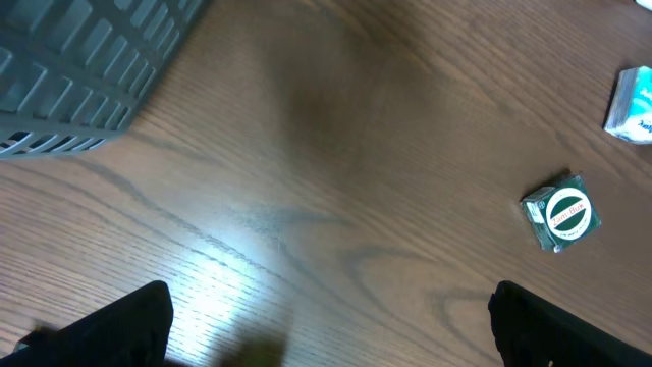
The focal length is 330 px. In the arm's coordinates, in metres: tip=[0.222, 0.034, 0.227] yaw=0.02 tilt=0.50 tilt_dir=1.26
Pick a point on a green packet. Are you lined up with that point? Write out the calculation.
Green packet: pixel (557, 207)
Where the gripper would land: (285, 220)
Gap right in the picture ≈ 0.286 m
Gap up in the picture ≈ 0.014 m
Picture right, in the arm's axes = (cos(yaw), sin(yaw)) = (cos(0.02), sin(0.02)) = (1.000, 0.020)
Picture up, in the arm's axes = (-sin(yaw), cos(yaw)) = (-0.020, 1.000)
Move = gap right * picture right + gap up * picture up = 0.286 * (1.000, 0.020) + 0.014 * (-0.020, 1.000) = (0.286, 0.020) m
Goal = tip + move = (0.222, 0.034) + (0.286, 0.020) = (0.508, 0.054) m
Distance to move = sqrt(0.286^2 + 0.020^2) = 0.287 m
Lined up (within 0.02 m)? 0.287 >= 0.02, so no
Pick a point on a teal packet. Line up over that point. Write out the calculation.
Teal packet: pixel (628, 125)
Where the gripper would land: (285, 220)
Gap right in the picture ≈ 0.367 m
Gap up in the picture ≈ 0.104 m
Picture right, in the arm's axes = (cos(yaw), sin(yaw)) = (cos(0.02), sin(0.02)) = (1.000, 0.020)
Picture up, in the arm's axes = (-sin(yaw), cos(yaw)) = (-0.020, 1.000)
Move = gap right * picture right + gap up * picture up = 0.367 * (1.000, 0.020) + 0.104 * (-0.020, 1.000) = (0.365, 0.111) m
Goal = tip + move = (0.222, 0.034) + (0.365, 0.111) = (0.587, 0.145) m
Distance to move = sqrt(0.365^2 + 0.111^2) = 0.382 m
Lined up before the move (within 0.02 m)? 0.382 >= 0.02, so no
